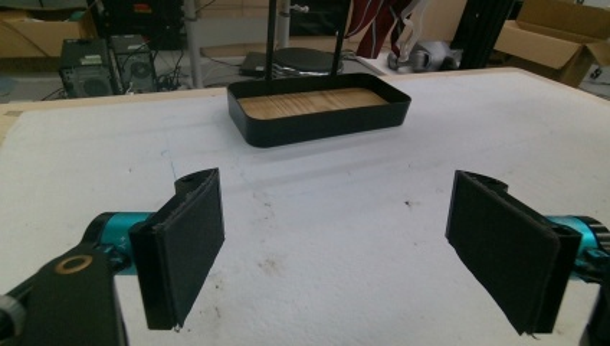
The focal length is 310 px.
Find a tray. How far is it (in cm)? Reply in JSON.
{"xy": [317, 129], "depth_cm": 31.8}
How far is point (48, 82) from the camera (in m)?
1.84
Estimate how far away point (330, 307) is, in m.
0.18
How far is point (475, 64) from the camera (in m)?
1.65
